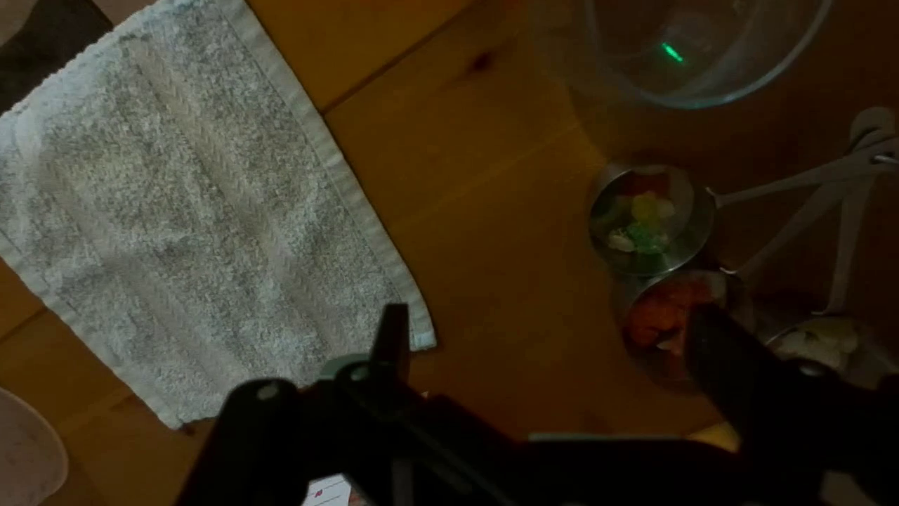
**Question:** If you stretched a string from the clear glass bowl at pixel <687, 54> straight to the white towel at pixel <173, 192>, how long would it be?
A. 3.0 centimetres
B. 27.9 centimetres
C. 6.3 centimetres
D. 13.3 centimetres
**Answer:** B.

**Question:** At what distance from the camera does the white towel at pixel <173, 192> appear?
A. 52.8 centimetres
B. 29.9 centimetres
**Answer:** B.

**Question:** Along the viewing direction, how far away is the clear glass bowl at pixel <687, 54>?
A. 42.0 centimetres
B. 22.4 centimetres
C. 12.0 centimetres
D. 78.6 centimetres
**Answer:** B.

